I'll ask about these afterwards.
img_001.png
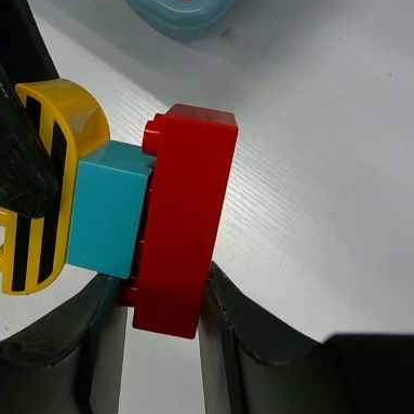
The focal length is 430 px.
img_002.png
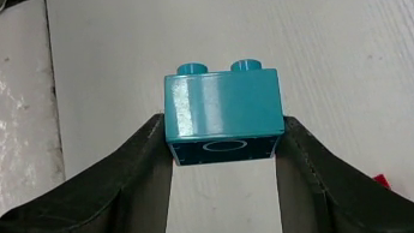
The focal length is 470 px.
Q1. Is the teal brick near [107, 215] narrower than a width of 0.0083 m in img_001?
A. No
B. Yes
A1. A

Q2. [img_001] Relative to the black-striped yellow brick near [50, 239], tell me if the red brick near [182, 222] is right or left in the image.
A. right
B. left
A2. A

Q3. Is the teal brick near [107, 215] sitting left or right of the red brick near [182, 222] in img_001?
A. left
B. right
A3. A

